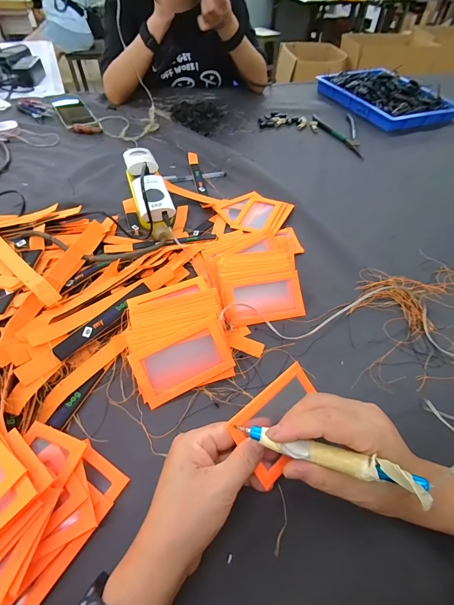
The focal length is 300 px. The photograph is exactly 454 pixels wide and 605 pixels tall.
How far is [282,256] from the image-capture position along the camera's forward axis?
435mm

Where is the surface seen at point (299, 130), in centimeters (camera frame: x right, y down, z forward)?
(18.8, -44.5, 77.8)

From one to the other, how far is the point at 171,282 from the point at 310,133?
0.604 m

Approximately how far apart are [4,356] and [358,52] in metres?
2.783

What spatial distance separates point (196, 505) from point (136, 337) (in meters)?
0.183

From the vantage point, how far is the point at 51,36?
1.748 metres

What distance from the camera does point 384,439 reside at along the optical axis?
8.28 inches

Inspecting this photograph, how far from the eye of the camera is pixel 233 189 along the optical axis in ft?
2.003

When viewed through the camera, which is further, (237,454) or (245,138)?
(245,138)

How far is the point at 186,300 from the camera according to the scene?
0.377 m

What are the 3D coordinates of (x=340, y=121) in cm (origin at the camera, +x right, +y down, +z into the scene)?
(30.4, -48.5, 80.7)

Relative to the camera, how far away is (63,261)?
39.7 centimetres

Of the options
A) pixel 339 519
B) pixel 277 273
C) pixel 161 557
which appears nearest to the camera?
pixel 161 557

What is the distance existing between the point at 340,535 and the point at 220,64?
1.105 m

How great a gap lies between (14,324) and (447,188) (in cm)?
100.8

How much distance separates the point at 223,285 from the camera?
399mm

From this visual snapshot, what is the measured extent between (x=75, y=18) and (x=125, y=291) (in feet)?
7.292

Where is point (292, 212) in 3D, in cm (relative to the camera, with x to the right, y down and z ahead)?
(11.9, -16.4, 54.6)

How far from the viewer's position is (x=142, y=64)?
2.401 feet

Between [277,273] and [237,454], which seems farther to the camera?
[277,273]

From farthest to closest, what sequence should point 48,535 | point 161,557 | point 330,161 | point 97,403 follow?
point 330,161 → point 97,403 → point 48,535 → point 161,557

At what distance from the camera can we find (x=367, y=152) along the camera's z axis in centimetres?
71.0

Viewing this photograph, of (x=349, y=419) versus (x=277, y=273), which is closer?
(x=349, y=419)
